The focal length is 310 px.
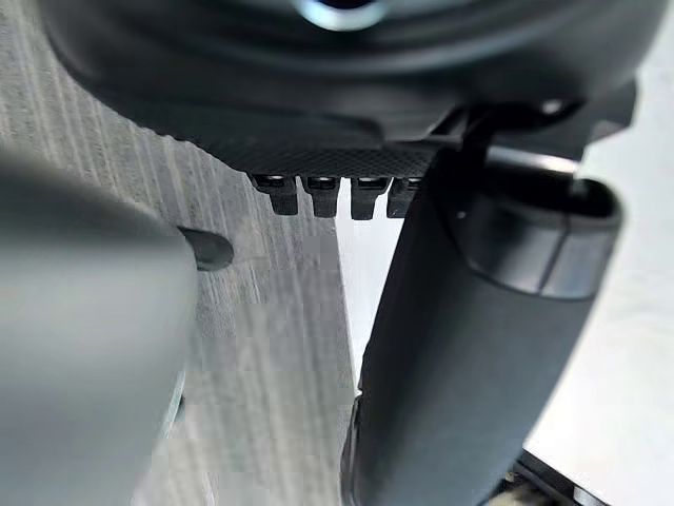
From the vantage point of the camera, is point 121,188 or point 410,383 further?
point 121,188

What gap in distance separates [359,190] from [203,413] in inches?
23.91

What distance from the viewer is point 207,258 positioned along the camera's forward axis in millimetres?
528

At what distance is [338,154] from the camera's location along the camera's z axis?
7.5 centimetres

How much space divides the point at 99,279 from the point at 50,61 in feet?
1.883

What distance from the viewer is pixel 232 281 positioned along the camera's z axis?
568mm

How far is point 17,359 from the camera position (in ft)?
0.220

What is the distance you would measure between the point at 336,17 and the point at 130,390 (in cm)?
11.7

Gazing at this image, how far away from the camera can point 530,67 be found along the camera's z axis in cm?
4.0

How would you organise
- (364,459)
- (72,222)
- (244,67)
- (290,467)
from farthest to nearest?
(290,467) → (72,222) → (364,459) → (244,67)

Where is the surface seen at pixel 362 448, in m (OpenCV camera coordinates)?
(0.002, 0.038, 0.067)

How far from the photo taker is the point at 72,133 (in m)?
0.452

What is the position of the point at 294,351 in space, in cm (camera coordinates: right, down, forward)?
(-11.8, 17.0, 63.7)

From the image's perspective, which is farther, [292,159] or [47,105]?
[47,105]

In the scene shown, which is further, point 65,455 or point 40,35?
point 40,35

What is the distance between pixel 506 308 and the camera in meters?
0.044

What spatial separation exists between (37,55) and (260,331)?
0.530 meters

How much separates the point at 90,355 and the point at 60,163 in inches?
21.28

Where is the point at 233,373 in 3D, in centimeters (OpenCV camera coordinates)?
(-22.5, 20.0, 59.3)

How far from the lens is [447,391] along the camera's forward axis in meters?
0.051

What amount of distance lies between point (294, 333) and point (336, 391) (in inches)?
6.80

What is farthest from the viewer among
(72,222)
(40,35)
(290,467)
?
(290,467)

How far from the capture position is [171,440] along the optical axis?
56.3 centimetres
